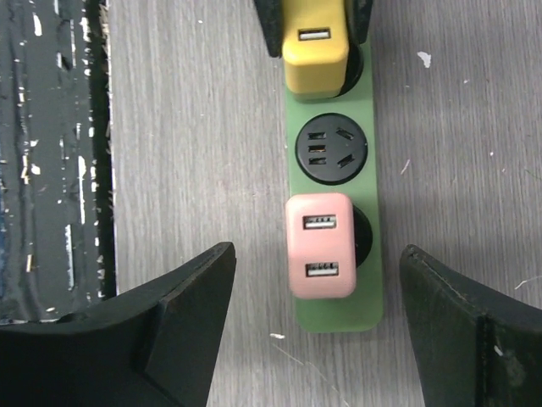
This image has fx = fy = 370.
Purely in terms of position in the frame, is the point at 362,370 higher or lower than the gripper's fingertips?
Lower
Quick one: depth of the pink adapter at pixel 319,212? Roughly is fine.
Approx. 0.14 m
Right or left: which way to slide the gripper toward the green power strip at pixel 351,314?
Right
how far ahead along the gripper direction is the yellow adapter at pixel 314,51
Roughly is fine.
Approx. 0.05 m
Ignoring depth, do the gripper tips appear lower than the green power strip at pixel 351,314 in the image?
No
